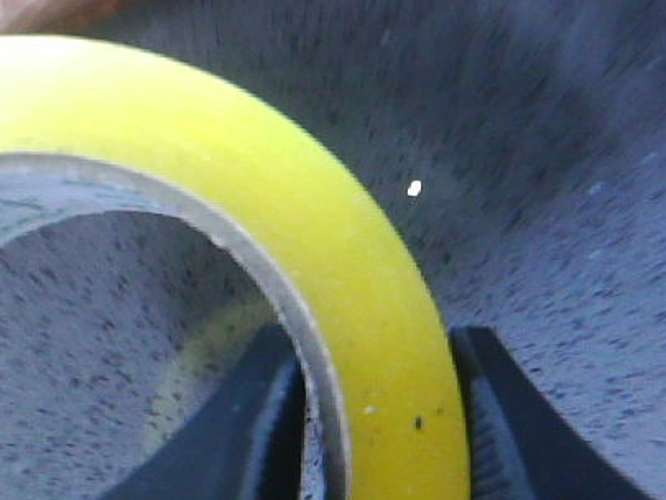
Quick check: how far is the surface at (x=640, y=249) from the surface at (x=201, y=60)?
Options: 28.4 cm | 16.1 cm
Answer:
16.1 cm
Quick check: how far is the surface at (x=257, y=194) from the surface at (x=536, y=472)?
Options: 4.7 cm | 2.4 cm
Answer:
4.7 cm
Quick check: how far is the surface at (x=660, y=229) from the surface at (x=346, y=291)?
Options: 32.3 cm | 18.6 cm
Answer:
18.6 cm
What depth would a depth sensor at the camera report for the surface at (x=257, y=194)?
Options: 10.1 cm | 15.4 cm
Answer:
10.1 cm
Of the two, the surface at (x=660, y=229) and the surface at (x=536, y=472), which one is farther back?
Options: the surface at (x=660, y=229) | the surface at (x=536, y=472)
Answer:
the surface at (x=660, y=229)
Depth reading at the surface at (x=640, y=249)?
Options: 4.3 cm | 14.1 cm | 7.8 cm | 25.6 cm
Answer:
25.6 cm
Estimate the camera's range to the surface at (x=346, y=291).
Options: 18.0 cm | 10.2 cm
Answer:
10.2 cm
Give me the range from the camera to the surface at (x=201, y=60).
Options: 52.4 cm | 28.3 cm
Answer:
28.3 cm
